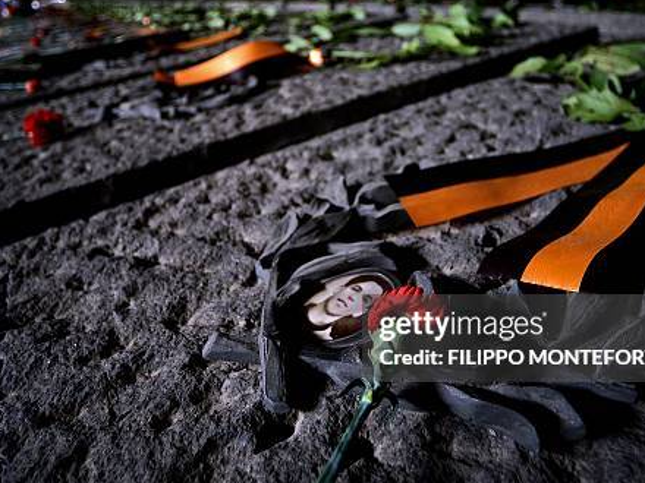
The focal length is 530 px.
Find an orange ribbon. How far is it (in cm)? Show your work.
Position in the image: (500, 191)
Endpoints: (406, 211), (626, 147)
Size in the image = sqrt((626 - 406)**2 + (211 - 147)**2) = 229 px
Physical size ~ 24.8 cm
Distance = focal length * physical size / size in the image = 530 * 24.8 / 229 = 57.4 cm
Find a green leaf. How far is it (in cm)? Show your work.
Position in the image: (610, 62)
Endpoints: (582, 54), (641, 69)
Size in the image = sqrt((641 - 582)**2 + (69 - 54)**2) = 61 px
Physical size ~ 10.4 cm
Distance = focal length * physical size / size in the image = 530 * 10.4 / 61 = 90.4 cm
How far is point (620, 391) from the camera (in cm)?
35.7
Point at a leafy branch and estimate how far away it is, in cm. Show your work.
Position in the image: (434, 35)
Endpoints: (332, 57), (515, 15)
Size in the image = sqrt((515 - 332)**2 + (57 - 15)**2) = 188 px
Physical size ~ 44.6 cm
Distance = focal length * physical size / size in the image = 530 * 44.6 / 188 = 125.7 cm
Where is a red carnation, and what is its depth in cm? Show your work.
Position in the image: (402, 305)
Endpoints: (368, 313), (436, 299)
Size in the image = sqrt((436 - 368)**2 + (313 - 299)**2) = 69 px
Physical size ~ 5.0 cm
Distance = focal length * physical size / size in the image = 530 * 5.0 / 69 = 38.4 cm
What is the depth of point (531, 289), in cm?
41.9
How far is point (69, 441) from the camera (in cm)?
38.9
